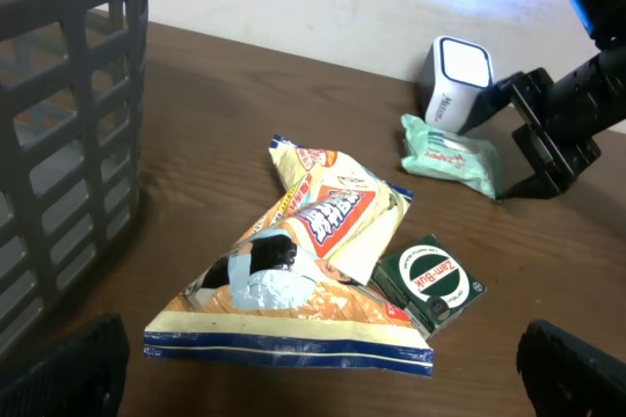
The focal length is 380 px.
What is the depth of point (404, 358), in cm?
18.1
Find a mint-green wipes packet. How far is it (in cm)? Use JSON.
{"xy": [453, 153], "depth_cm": 41.6}
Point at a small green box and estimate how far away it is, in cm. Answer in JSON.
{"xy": [430, 284], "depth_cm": 27.2}
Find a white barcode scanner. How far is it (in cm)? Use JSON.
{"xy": [457, 79], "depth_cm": 47.0}
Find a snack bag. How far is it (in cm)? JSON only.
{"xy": [297, 266], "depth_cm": 17.8}
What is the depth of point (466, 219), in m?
0.381
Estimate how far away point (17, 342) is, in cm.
17.1
